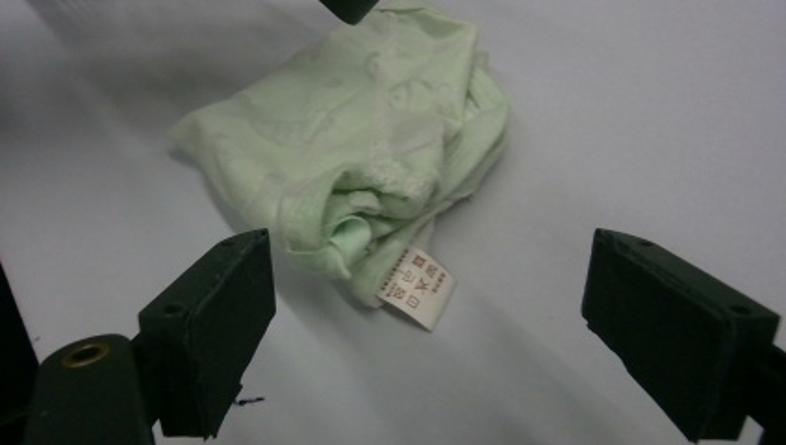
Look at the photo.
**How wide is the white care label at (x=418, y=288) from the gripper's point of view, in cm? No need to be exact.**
2 cm

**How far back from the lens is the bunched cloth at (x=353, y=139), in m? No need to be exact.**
0.15 m

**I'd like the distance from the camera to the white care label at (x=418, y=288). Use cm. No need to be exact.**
13 cm

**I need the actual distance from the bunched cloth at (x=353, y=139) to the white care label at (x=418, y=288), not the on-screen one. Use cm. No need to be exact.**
6 cm

